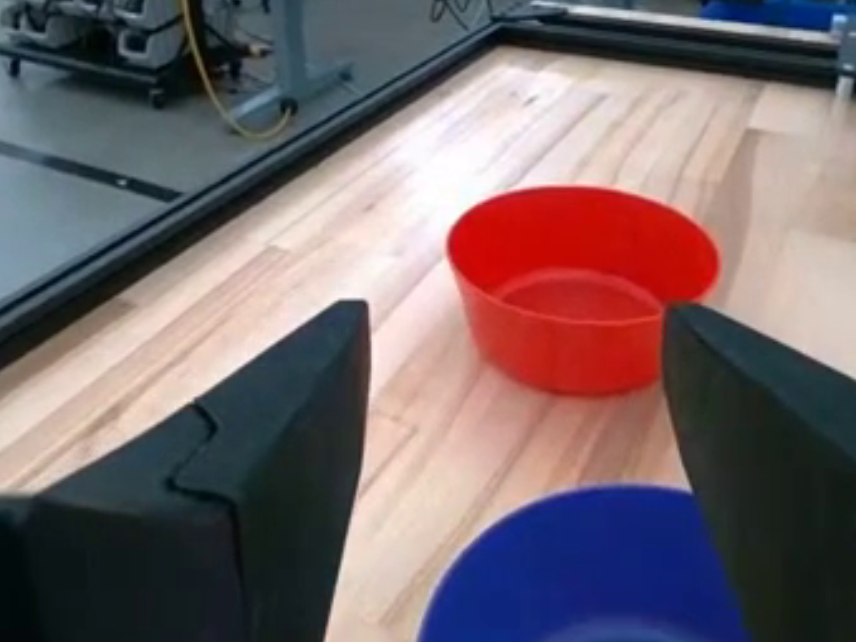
the dark blue bowl at (587, 575) up/down from approach axis (gripper frame): Down: 0.130 meters.
side offset from the fingertips to the red bowl at (576, 259): Right: 0.056 meters.
the dark blue bowl at (587, 575) lateral offset from jaws: Right: 0.031 meters.
forward distance from the gripper tips along the gripper's axis to the dark blue bowl at (587, 575): 0.092 meters.
